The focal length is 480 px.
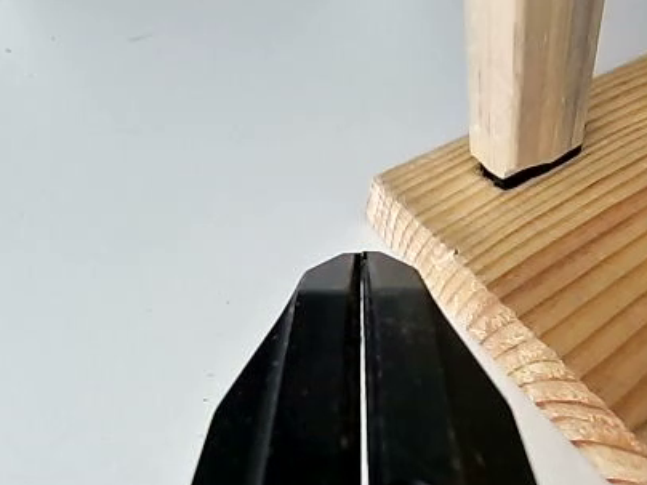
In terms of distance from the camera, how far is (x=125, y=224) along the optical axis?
0.175 meters

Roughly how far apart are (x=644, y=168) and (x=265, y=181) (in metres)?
0.134

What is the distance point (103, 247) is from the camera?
0.551 feet

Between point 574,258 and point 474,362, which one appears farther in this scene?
point 574,258

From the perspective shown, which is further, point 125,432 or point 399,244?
point 399,244

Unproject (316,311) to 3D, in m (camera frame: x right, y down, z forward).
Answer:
(-0.001, 0.011, 0.076)

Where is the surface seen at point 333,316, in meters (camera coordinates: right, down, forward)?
(0.002, 0.011, 0.074)

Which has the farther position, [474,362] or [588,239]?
[588,239]

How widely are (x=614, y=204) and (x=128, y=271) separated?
15.6 cm

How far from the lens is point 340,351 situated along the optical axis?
6.8cm

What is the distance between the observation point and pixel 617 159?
0.162 m

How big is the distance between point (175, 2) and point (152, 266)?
0.646 feet

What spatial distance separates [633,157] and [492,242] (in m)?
0.068

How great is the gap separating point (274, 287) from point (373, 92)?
0.385 feet

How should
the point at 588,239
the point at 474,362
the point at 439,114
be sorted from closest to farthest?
the point at 474,362, the point at 588,239, the point at 439,114

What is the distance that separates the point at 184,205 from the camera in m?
0.180

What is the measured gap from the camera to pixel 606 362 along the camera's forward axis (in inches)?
4.60

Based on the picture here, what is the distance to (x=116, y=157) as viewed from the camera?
19.7 cm

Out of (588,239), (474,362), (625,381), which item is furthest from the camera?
(588,239)

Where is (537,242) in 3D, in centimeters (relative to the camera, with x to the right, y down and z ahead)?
(6.3, 0.0, 14.0)

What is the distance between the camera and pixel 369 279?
84 mm

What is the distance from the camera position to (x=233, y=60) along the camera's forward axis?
0.246 meters
